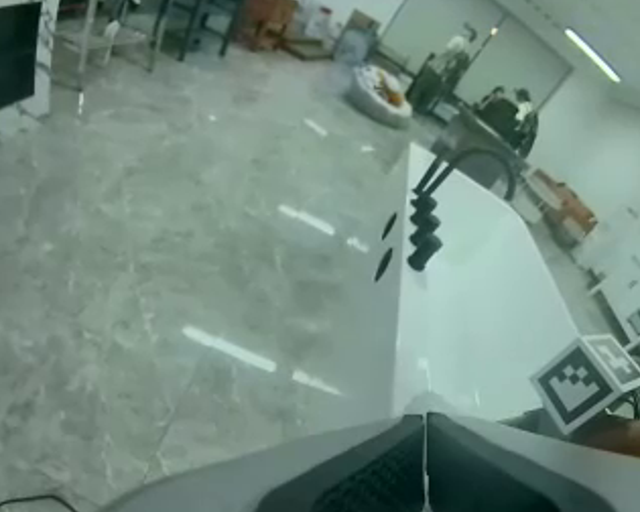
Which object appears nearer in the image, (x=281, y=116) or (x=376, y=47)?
(x=281, y=116)

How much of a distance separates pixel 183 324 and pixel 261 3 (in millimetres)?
3760

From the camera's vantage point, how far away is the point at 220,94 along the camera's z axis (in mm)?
2239

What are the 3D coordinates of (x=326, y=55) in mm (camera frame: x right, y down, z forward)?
(-55, -3306, 4724)

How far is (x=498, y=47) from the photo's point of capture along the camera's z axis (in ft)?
14.581

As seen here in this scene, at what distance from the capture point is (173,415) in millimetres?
791

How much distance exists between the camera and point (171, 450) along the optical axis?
0.726 meters

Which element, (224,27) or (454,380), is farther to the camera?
(224,27)

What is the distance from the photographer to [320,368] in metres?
1.040

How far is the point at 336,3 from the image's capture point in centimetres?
481.8

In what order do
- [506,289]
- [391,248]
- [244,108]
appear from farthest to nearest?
1. [244,108]
2. [506,289]
3. [391,248]

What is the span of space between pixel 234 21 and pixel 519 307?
3464mm

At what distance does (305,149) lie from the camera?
84.67 inches

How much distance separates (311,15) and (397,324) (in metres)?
6.124

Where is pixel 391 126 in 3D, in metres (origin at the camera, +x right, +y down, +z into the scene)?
(0.794, -1.569, 3.506)

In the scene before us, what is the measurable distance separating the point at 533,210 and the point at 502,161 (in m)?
3.804

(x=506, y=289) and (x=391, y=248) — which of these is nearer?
(x=391, y=248)

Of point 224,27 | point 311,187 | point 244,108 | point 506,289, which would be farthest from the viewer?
point 224,27

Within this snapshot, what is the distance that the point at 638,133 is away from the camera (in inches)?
119.77

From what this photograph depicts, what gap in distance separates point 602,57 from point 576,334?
535.9 centimetres

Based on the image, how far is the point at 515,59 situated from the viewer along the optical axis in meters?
4.439

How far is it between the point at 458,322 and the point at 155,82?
8.020 feet

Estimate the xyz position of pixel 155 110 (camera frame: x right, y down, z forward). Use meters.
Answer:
(-1.007, -0.841, 1.755)
